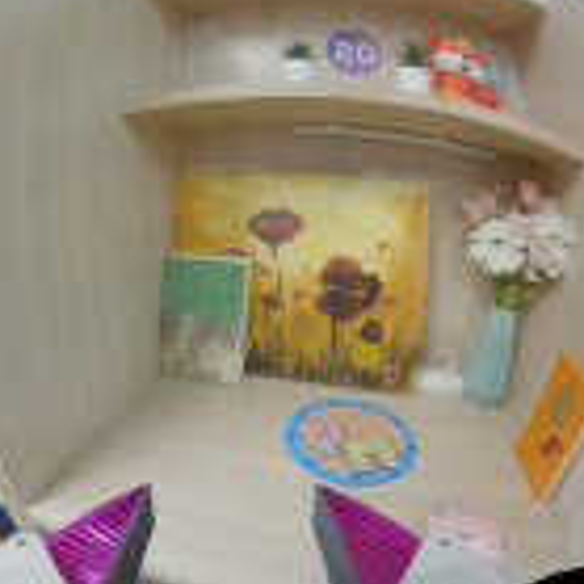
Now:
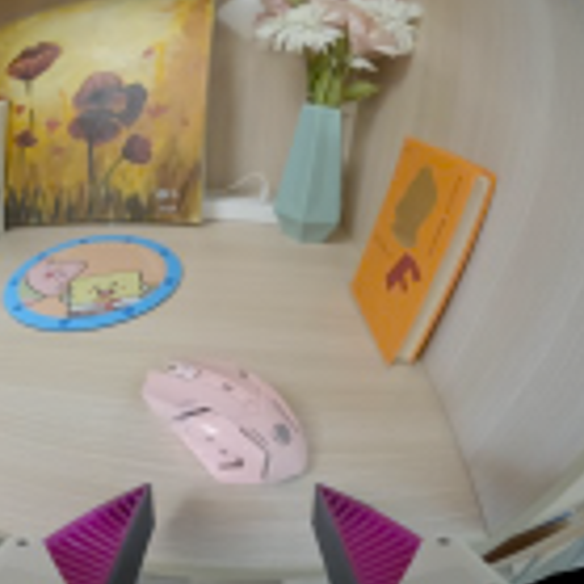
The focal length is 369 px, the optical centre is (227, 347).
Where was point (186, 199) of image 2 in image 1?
[405, 375]
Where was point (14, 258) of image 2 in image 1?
[272, 410]
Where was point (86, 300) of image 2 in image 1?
[361, 461]
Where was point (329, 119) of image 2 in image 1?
[508, 320]
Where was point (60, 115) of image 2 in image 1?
[307, 288]
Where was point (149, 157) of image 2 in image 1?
[380, 339]
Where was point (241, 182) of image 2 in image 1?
[435, 356]
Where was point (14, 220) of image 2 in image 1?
[254, 369]
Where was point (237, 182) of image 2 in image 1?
[432, 355]
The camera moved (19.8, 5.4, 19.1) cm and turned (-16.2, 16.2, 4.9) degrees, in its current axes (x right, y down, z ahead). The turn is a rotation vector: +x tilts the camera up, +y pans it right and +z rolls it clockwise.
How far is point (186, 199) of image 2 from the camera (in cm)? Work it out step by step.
Same point in image 1: (405, 375)
Lens distortion: too large to triangulate
Estimated depth ≈ 49.6 cm
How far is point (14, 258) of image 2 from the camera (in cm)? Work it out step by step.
Same point in image 1: (272, 410)
Lens distortion: too large to triangulate
Estimated depth ≈ 44.0 cm
